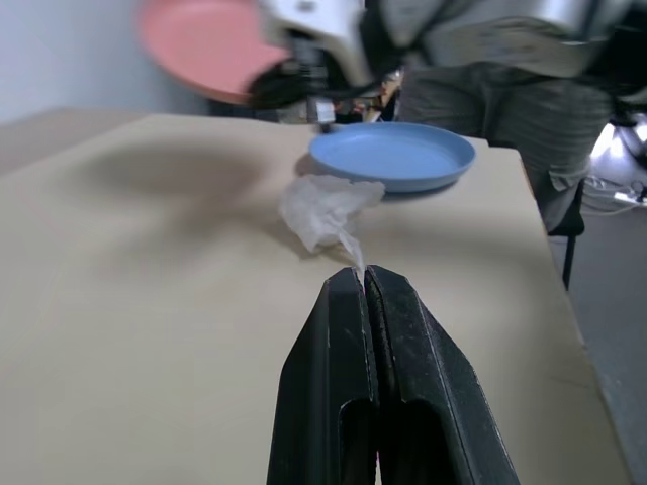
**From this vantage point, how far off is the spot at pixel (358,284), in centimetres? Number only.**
8.2

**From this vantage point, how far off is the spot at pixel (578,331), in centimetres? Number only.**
23.8

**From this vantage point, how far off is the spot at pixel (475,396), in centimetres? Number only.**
6.1

